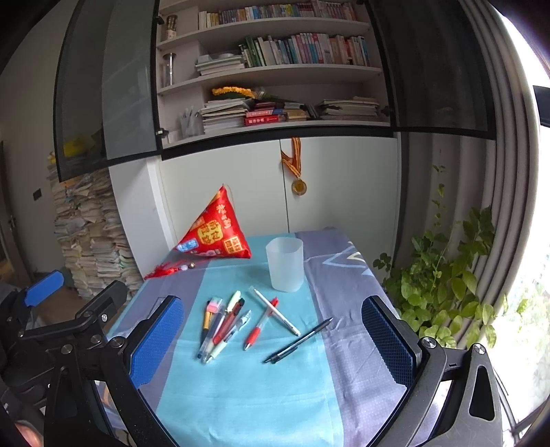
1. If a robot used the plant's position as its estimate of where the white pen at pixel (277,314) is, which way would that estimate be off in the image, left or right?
Right
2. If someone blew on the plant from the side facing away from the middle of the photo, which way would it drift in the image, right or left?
Left
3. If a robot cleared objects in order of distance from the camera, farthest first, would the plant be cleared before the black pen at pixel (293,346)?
Yes
